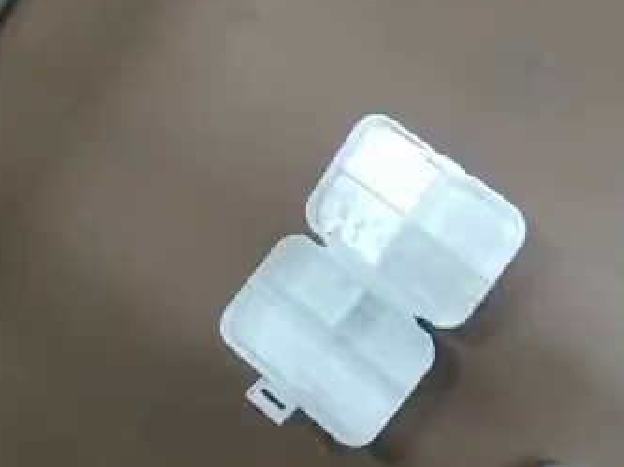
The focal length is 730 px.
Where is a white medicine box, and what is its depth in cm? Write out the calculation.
Location: (419, 238)
Endpoints: (272, 419), (454, 163)
Apparent span = √((454 - 272)² + (419 - 163)²) = 314 px
Physical span ≈ 16.4 cm
Depth = focal length · physical span / apparent span = 730 · 16.4 / 314 = 38.1 cm
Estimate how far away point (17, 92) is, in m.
0.470
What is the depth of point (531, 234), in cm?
38.5
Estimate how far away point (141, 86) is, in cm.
44.7
